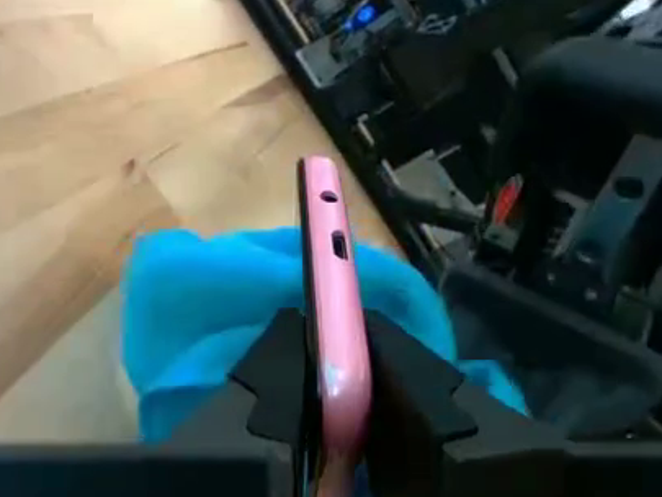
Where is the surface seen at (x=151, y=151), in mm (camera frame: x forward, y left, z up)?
(351, 124, 67)

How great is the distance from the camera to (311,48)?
26.75 inches

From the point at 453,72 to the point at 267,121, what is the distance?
0.202 m

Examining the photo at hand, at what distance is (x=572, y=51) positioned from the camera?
0.478 feet

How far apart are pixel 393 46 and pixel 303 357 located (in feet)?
1.828

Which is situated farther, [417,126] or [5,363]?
[417,126]

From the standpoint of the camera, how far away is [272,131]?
1.878 ft

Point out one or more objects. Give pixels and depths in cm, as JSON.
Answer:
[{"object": "pink phone", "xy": [327, 295], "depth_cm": 8.9}]

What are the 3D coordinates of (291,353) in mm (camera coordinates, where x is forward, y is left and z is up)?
(82, 6, -16)

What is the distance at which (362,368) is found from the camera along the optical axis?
0.267ft

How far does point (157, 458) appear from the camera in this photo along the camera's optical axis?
0.034 m

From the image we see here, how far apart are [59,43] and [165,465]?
0.356 meters

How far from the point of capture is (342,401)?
78 millimetres

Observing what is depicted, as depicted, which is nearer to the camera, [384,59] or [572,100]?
[572,100]

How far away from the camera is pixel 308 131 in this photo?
67.3 centimetres

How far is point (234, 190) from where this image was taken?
0.431 metres

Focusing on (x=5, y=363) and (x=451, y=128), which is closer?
(x=5, y=363)

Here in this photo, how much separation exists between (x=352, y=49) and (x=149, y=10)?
290mm
